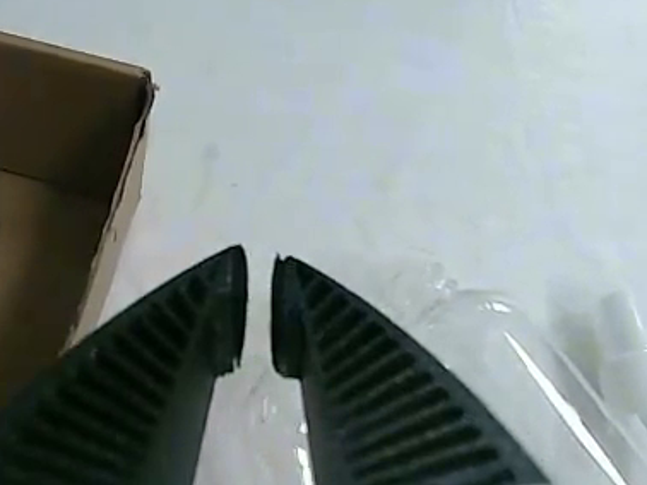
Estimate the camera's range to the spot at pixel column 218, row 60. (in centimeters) 29.7 centimeters
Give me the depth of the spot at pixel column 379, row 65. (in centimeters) 31.8 centimeters
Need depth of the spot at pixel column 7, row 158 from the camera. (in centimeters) 22.5 centimeters
